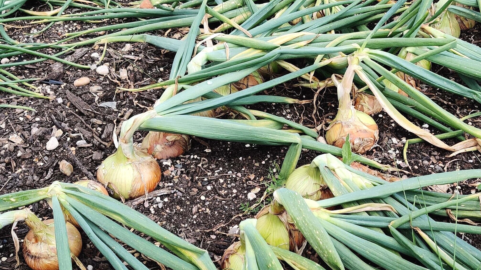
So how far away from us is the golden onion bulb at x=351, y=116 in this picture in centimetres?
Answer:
116.5
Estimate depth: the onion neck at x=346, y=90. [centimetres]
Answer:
115.6
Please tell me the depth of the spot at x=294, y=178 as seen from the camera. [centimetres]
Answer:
108.7
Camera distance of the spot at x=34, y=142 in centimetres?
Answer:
124.6
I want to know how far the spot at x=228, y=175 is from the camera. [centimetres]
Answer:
119.6
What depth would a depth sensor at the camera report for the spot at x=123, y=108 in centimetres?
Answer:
129.9
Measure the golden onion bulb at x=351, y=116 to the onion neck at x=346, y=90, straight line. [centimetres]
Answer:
3.9
